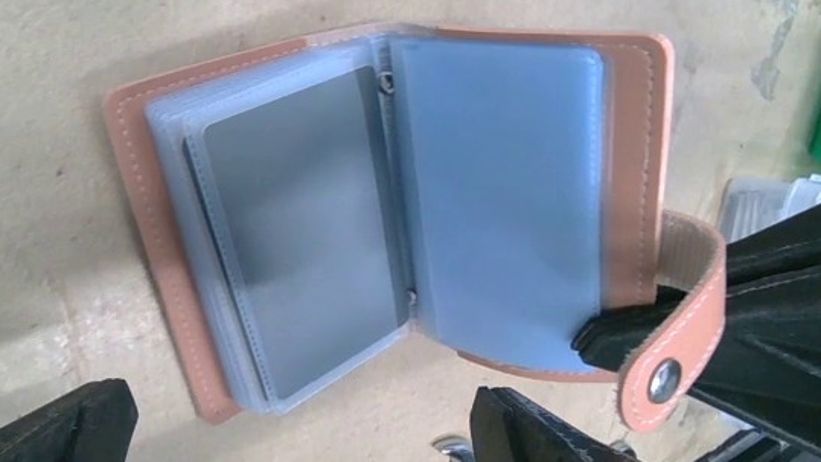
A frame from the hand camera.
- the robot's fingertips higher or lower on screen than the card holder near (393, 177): Lower.
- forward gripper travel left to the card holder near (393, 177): 3.0 in.
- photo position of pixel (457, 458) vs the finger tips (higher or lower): Lower.
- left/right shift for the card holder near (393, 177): 1.0 in right.
